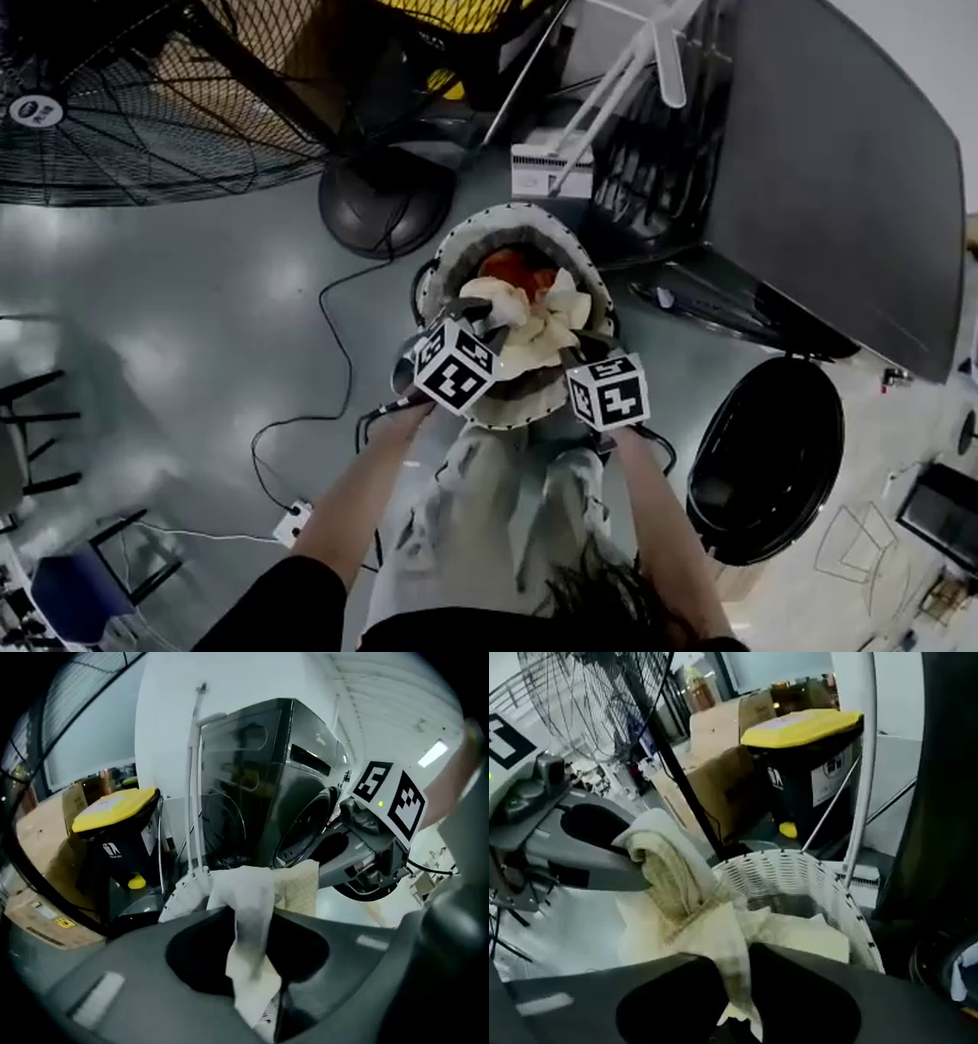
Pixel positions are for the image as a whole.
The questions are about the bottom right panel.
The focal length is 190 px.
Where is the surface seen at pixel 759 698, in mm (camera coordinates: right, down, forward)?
(131, -817, 857)

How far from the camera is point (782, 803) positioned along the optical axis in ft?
2.668

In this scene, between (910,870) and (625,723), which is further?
(625,723)

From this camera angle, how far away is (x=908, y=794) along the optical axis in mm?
437

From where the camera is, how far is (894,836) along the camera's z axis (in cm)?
57.5

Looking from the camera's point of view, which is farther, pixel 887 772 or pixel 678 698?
pixel 678 698

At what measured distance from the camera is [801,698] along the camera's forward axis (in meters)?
1.095

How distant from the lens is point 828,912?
363 mm

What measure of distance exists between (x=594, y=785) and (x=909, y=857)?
554.3cm

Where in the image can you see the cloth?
(684, 882)

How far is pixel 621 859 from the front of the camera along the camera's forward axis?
123 millimetres

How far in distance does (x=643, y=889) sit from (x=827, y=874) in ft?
0.961

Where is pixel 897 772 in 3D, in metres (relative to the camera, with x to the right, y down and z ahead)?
(0.513, -0.245, 0.446)

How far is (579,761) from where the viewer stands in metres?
3.553

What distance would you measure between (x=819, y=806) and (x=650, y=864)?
70.6 cm

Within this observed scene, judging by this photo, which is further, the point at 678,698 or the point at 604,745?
the point at 604,745

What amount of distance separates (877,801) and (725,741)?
0.788 meters

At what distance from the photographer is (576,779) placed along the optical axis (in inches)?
146.21
